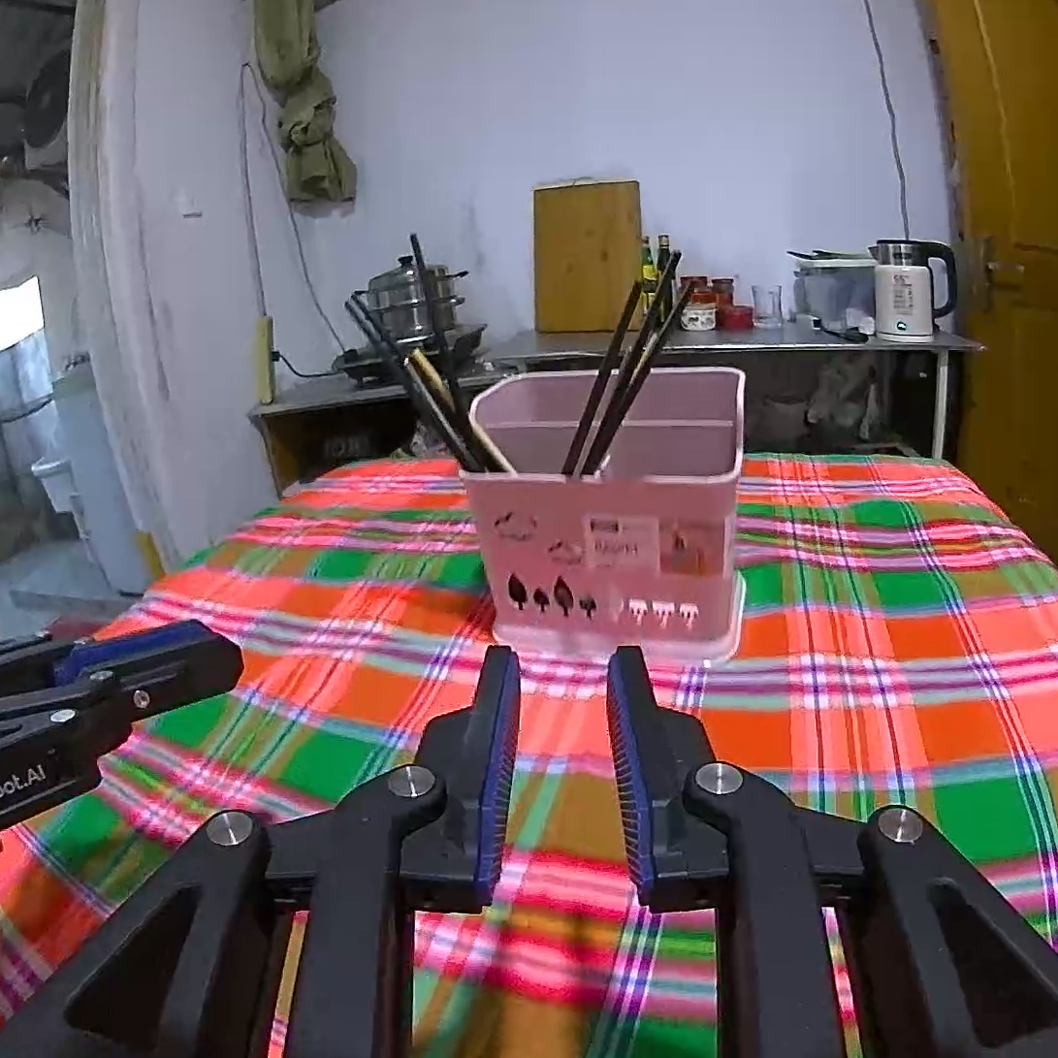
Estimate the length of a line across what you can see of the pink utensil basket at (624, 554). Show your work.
Physical size ≈ 13.8 cm
Edges: (472, 515), (734, 516)
Size in pixels = sqrt((734 - 472)^2 + (516 - 515)^2) = 262 px
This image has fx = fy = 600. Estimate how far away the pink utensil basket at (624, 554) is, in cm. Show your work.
Depth = focal length * physical size / size in pixels = 600 * 13.8 / 262 = 31.6 cm
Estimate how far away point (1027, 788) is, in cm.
17.7
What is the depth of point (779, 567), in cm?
37.9
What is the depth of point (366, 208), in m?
1.66
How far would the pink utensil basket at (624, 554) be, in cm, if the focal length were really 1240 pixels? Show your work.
Depth = focal length * physical size / size in pixels = 1240 * 13.8 / 262 = 65.3 cm
